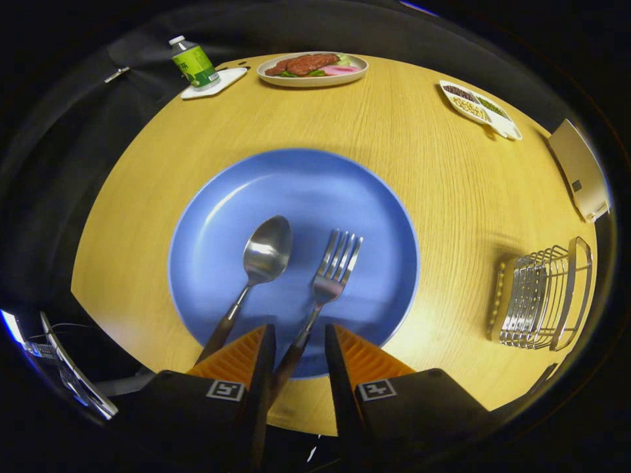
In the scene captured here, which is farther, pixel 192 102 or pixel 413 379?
pixel 192 102

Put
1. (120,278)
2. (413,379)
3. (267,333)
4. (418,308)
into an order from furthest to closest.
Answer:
(120,278), (418,308), (267,333), (413,379)

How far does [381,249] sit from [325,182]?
0.085 m

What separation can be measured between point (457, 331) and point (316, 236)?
6.49 inches

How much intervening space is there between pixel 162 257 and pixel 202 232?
0.074 meters

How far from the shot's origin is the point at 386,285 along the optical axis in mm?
158

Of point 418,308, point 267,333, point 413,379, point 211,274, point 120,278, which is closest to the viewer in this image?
point 413,379

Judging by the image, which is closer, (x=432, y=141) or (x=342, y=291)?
(x=342, y=291)

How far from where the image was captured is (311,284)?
17.0 cm

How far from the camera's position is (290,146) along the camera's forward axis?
22.6 centimetres

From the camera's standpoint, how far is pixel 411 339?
0.488 ft

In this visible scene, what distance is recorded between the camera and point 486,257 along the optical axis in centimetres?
16.0

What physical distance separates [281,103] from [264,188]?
186 millimetres

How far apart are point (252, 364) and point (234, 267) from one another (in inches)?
4.44

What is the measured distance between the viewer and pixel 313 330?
0.515 feet

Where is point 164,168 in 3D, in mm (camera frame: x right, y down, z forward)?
(-222, -120, 248)

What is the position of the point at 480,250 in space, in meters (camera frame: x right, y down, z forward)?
(0.160, 0.013, 0.164)

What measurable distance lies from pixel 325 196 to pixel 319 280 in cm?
8.5

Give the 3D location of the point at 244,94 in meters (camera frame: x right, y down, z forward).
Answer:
(-0.120, -0.296, 0.289)

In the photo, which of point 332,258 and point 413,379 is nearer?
point 413,379

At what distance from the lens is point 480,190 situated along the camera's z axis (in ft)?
0.600

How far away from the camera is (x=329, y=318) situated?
0.158m

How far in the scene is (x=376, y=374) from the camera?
77 millimetres
